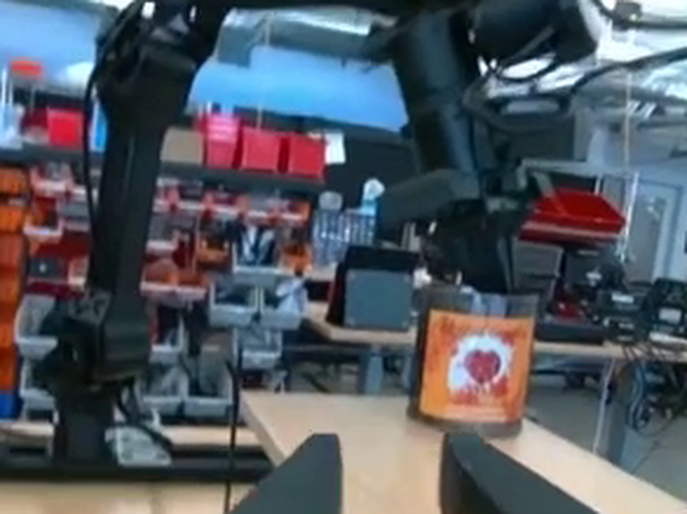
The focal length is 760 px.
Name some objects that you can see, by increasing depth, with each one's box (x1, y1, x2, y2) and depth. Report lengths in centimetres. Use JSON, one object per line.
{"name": "red storage bin", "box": [237, 127, 284, 174], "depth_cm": 236.5}
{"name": "red storage bin", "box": [284, 134, 326, 181], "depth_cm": 245.2}

